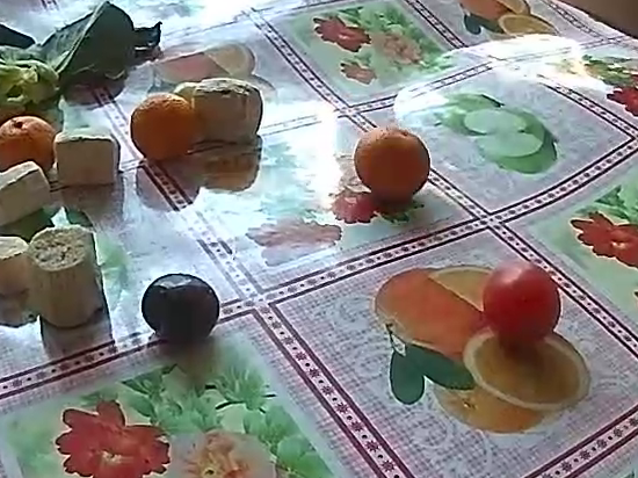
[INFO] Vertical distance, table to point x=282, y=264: 0.0 cm
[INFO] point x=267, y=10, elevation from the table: 1.9 cm
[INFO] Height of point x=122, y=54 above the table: 1.7 cm
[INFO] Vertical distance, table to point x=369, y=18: 1.6 cm
